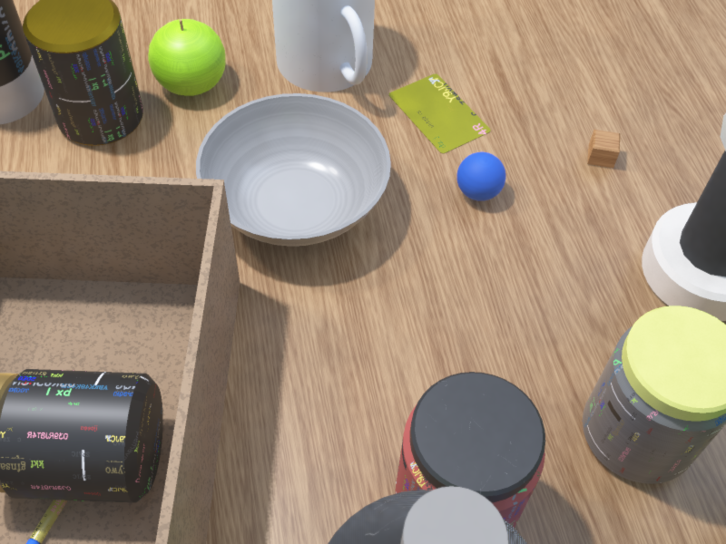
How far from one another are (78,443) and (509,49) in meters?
0.543

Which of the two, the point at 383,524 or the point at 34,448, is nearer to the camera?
the point at 383,524

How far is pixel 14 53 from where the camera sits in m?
0.721

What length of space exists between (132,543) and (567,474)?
0.289 m

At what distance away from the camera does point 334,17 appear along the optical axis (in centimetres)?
72.7

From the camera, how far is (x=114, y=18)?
67.9 centimetres

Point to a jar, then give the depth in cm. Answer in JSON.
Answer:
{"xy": [475, 442], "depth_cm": 48.7}

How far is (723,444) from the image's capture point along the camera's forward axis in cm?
60.6

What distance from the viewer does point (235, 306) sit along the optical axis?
65.2 centimetres

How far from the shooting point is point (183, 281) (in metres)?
0.664

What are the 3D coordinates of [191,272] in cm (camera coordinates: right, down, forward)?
(-12.8, 0.0, 65.3)

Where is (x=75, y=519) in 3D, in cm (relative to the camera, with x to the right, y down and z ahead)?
(-18.4, 15.9, 56.1)

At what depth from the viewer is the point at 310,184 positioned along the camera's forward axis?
28.56 inches

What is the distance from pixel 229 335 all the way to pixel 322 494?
0.131 meters

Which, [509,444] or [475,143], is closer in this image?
[509,444]

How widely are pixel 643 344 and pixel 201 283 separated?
0.268 meters

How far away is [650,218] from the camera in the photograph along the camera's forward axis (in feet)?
2.360

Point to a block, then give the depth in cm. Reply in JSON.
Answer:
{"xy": [603, 149], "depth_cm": 73.3}

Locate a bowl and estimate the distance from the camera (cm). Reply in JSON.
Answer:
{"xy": [296, 167], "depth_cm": 73.5}

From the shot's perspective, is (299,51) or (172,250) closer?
(172,250)
